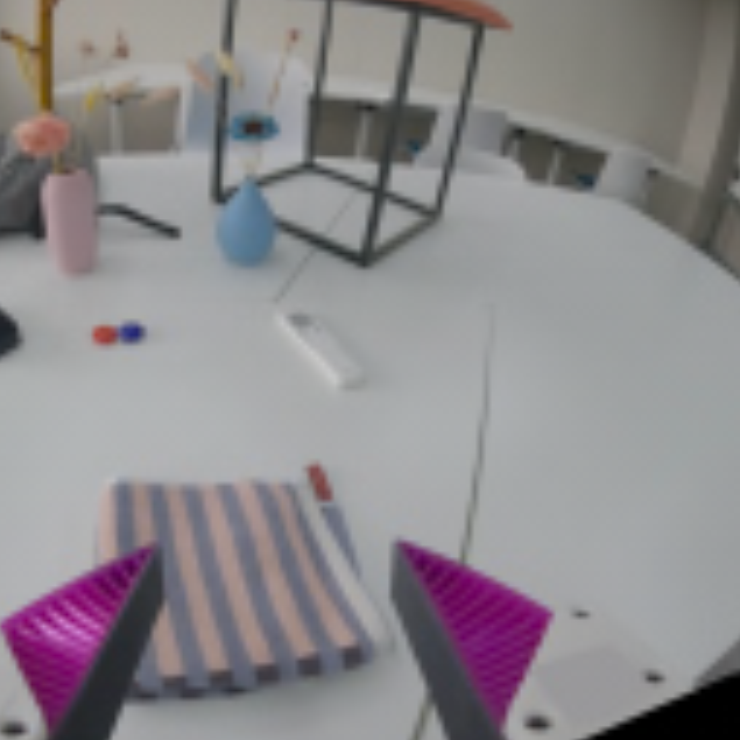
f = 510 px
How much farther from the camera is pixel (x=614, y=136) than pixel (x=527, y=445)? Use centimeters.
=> 262 centimeters, approximately.
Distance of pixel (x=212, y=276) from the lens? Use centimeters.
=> Close to 70 centimeters.
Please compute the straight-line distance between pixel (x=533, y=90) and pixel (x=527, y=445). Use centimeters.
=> It comes to 309 centimeters.
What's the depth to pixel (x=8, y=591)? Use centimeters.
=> Approximately 30 centimeters.
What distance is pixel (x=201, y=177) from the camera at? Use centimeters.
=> Roughly 100 centimeters.
